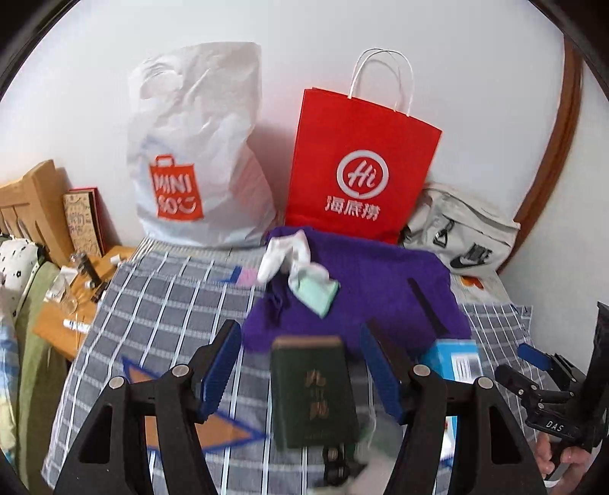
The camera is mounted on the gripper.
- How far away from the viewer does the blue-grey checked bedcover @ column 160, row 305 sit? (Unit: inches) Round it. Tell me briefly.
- 12in or so.
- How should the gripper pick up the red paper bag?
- Grasp it gently by its white handles and lift it straight up so the paper doesn't crumple or tear.
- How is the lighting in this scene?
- Bright and fairly even.
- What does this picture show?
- Black robotic grippers reach over a checked cloth holding shopping bags, a folded purple cloth, a dark green box and other items, with a white wall behind.
